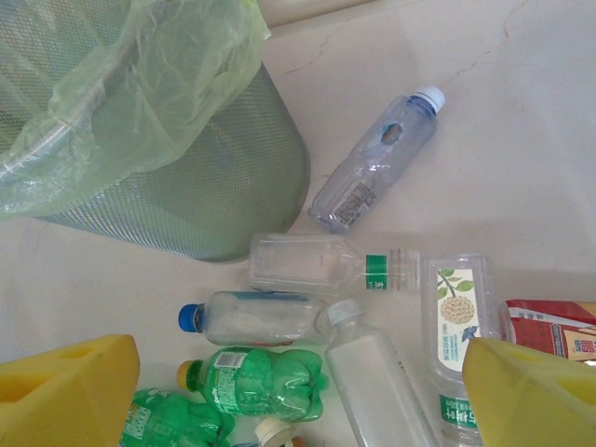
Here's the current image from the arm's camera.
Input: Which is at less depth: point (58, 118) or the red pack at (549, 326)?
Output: Point (58, 118)
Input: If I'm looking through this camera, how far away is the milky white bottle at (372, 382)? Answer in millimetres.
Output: 305 millimetres
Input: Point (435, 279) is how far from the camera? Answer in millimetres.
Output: 303 millimetres
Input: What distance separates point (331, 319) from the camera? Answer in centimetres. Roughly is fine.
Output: 34 centimetres
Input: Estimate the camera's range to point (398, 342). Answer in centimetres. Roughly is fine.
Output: 35 centimetres
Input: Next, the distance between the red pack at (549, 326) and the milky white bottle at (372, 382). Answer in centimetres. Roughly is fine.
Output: 14 centimetres
